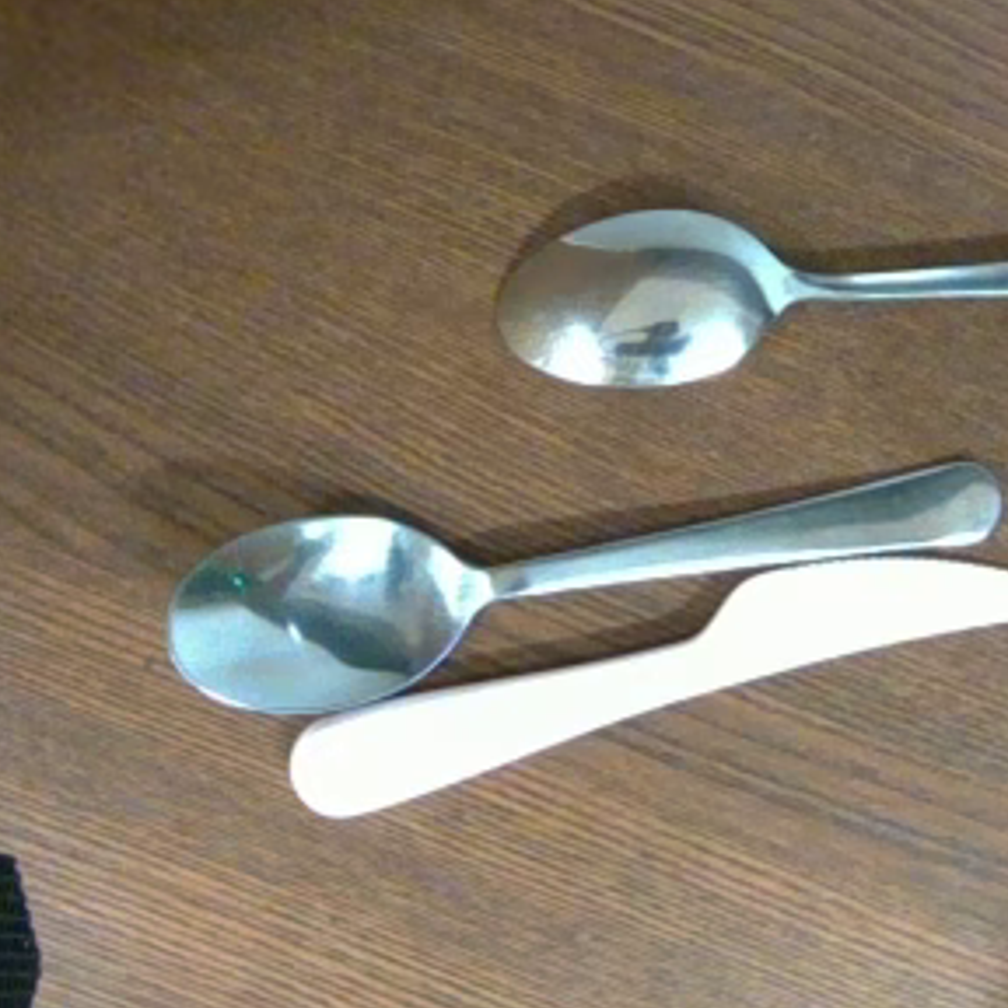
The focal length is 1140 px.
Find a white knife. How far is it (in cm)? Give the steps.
Position in the image: (390, 750)
Edges: (293, 774), (991, 567)
Size in pixels = √((991 - 293)² + (774 - 567)²) = 728 px
Physical size ≈ 16.6 cm
Distance from the camera = focal length · physical size / size in pixels = 1140 · 16.6 / 728 = 26.0 cm
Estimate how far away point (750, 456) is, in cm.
26.8
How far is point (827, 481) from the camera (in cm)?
26.9
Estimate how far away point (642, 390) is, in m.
0.268
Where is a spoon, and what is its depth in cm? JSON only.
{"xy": [638, 306], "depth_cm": 26.5}
